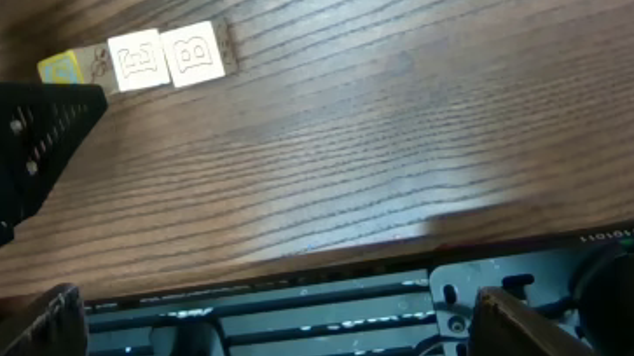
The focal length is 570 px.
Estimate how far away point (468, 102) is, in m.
0.307
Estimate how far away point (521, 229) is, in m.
0.313
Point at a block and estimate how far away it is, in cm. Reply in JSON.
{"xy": [133, 49], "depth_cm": 30.7}
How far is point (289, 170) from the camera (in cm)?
33.6
